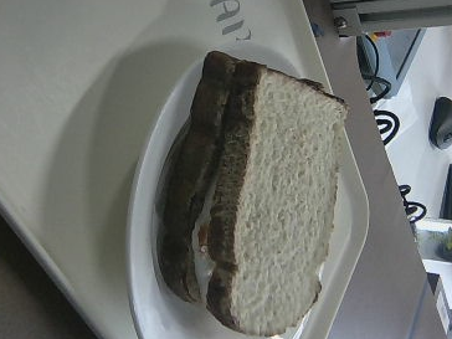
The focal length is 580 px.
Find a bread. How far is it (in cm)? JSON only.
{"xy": [261, 140], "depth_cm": 29.2}
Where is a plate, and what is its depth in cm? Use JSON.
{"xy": [181, 338], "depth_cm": 32.1}
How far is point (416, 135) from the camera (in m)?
1.020
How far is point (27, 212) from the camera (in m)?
0.248
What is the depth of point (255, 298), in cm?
29.6
